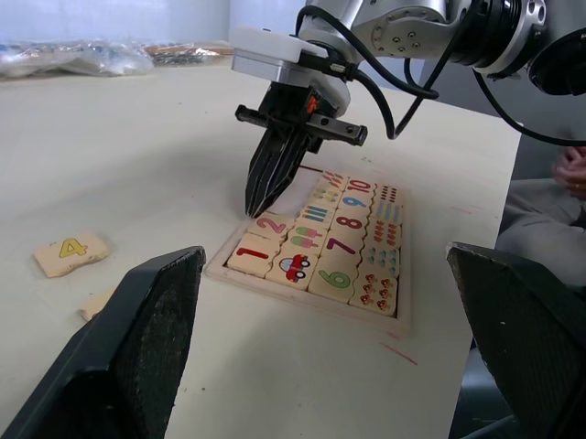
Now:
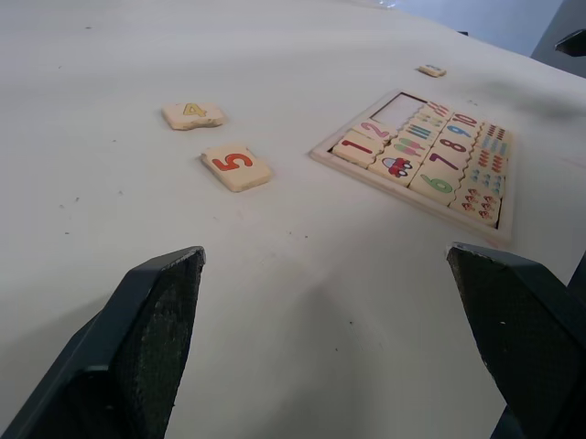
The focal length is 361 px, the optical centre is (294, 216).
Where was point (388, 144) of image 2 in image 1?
[285, 239]
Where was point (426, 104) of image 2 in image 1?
[321, 176]
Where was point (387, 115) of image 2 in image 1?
[284, 202]
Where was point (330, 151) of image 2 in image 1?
[225, 265]
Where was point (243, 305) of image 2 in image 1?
out of view
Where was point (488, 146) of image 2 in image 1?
[382, 214]
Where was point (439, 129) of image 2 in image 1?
[335, 205]
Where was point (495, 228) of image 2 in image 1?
[395, 317]
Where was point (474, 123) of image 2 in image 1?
[368, 188]
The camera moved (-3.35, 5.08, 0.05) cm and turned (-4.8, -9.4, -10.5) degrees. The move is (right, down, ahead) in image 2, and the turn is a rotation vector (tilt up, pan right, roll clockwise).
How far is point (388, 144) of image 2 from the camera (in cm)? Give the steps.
Same point in image 1: (285, 239)
Lens distortion: small
With the camera's turn undone = (285, 239) rotated by (4.8, 9.4, 10.5) degrees = (343, 212)
Parallax in y = 212 - 144 = 68 px
Pixels from centre = 212 - 216 = -4 px
Depth = (focal length * move down - pixels from centre * move ahead) / parallax = (361 * 5.08 - (-4) * 0.05) / 68 = (1833.88 - (-0.2)) / 68 = 1834.08 / 68 = 27.0 cm
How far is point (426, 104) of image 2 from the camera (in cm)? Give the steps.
Same point in image 1: (321, 176)
Lens distortion: small
With the camera's turn undone = (321, 176) rotated by (4.8, 9.4, 10.5) degrees = (392, 155)
Parallax in y = 155 - 104 = 51 px
Pixels from centre = 155 - 216 = -61 px
Depth = (focal length * move down - pixels from centre * move ahead) / parallax = (361 * 5.08 - (-61) * 0.05) / 51 = (1833.88 - (-3.05)) / 51 = 1836.93 / 51 = 36.0 cm
